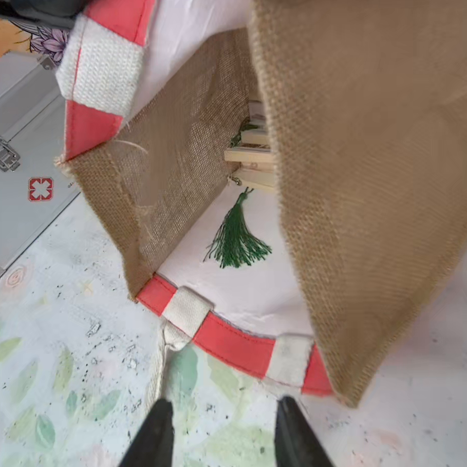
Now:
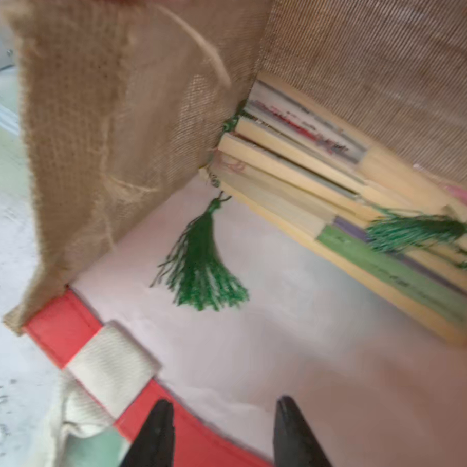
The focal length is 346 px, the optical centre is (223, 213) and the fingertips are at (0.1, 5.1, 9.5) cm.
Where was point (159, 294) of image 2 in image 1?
[210, 264]
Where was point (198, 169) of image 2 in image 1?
[226, 178]
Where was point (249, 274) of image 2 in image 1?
[269, 234]
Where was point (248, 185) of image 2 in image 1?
[263, 176]
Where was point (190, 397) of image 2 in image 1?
[234, 319]
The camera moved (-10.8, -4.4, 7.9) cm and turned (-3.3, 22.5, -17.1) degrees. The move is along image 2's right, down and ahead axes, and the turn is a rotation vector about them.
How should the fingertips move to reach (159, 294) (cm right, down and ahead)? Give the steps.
Match in image 1: (210, 264)
Lens distortion: small
With the camera's turn undone = (210, 264) rotated by (3.3, -22.5, 17.1) degrees = (53, 220)
Shift in x = 53 − 159 = -106 px
Pixels from centre = 53 − 223 = -170 px
Depth = (focal length × move right − pixels from centre × move ahead) ÷ shift = (346 × (-10.8) − (-170) × 7.9) ÷ (-106) = (-3736.8 − (-1343)) ÷ (-106) = -2393.8 ÷ (-106) = 22.6 cm
Right of the camera ≈ -4.2 cm
Down from the camera ≈ 4.9 cm
From the fingertips = (right, down, depth) − fingertips = (-4.2, 4.9, 22.6) − (0.1, 5.1, 9.5) = (-4.3, -0.2, 13.1) cm
Between the fingers? no
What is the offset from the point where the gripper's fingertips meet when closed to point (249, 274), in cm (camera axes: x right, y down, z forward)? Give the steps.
Match in image 1: (269, 234)
Lens distortion: small
With the camera's turn undone = (269, 234) rotated by (3.3, -22.5, 17.1) degrees = (127, 207)
Shift in x = 127 − 249 = -122 px
Pixels from centre = 127 − 223 = -96 px
Depth = (focal length × move right − pixels from centre × move ahead) ÷ shift = (346 × (-10.8) − (-96) × 7.9) ÷ (-122) = (-3736.8 − (-758.4)) ÷ (-122) = -2978.4 ÷ (-122) = 24.4 cm
Right of the camera ≈ 1.8 cm
Down from the camera ≈ 4.0 cm
From the fingertips = (right, down, depth) − fingertips = (1.8, 4.0, 24.4) − (0.1, 5.1, 9.5) = (1.7, -1.1, 14.9) cm
Between the fingers? no
